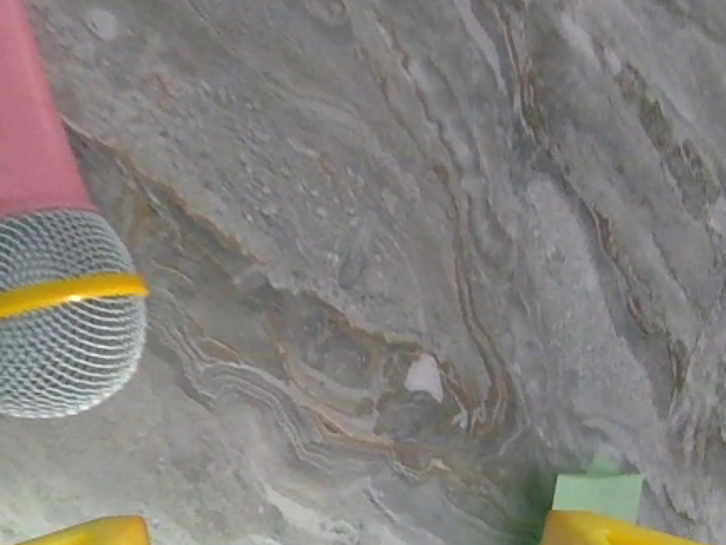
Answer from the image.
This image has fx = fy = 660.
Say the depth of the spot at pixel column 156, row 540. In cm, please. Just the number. 20.3
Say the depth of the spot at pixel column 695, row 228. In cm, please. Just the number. 42.5
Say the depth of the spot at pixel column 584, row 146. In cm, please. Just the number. 36.5
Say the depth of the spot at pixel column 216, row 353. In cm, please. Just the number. 22.4
